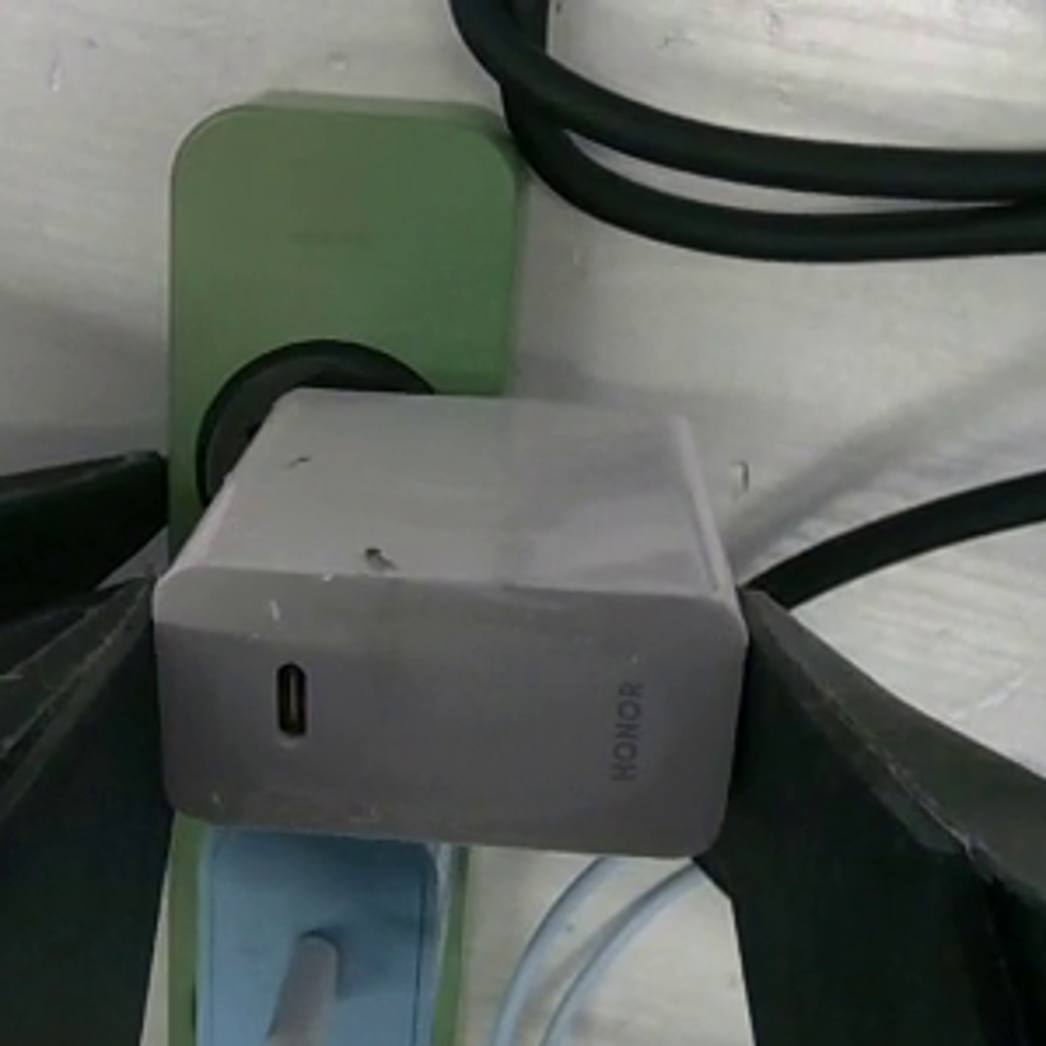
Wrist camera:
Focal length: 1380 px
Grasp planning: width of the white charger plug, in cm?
Around 5.4 cm
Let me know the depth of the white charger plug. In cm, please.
Around 12.5 cm
